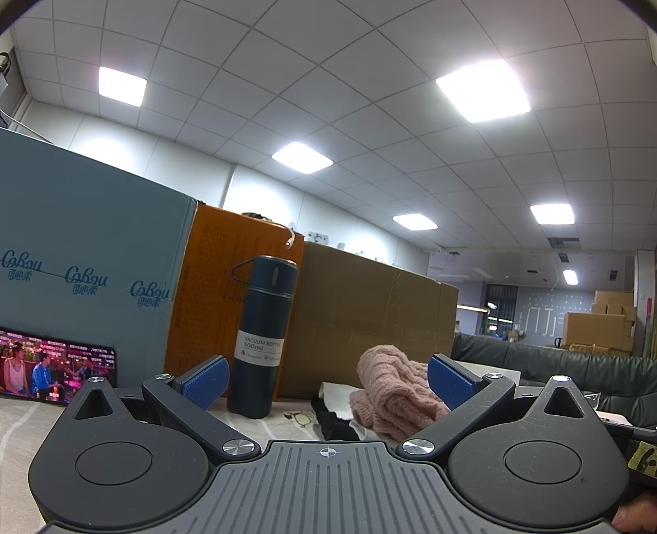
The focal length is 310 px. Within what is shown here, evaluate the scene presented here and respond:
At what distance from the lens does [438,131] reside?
2.407 m

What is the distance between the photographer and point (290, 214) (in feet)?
14.457

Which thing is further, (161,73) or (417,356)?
(161,73)

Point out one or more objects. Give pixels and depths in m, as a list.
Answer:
- grey-blue box (82, 279): 0.256 m
- orange box (214, 296): 0.417 m
- dark blue vacuum bottle (263, 337): 0.384 m

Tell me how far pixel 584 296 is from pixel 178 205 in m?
7.192

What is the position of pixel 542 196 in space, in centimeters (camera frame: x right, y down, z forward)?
(246.0, -99.4, 283.4)

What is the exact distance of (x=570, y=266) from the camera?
4395mm

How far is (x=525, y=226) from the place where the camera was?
12.276ft

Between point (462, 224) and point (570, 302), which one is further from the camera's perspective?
point (570, 302)

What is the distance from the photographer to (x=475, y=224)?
4248mm

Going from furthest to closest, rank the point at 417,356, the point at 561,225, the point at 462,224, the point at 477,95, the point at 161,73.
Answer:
the point at 462,224
the point at 561,225
the point at 161,73
the point at 477,95
the point at 417,356

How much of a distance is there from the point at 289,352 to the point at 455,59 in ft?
6.863

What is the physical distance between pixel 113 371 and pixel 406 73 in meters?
2.343

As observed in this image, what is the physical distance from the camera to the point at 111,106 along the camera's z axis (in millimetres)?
2439

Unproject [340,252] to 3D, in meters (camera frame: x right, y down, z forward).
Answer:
(0.018, -0.053, 0.543)

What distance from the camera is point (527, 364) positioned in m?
1.461

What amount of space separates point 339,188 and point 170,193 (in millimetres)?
4073

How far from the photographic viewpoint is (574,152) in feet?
6.206
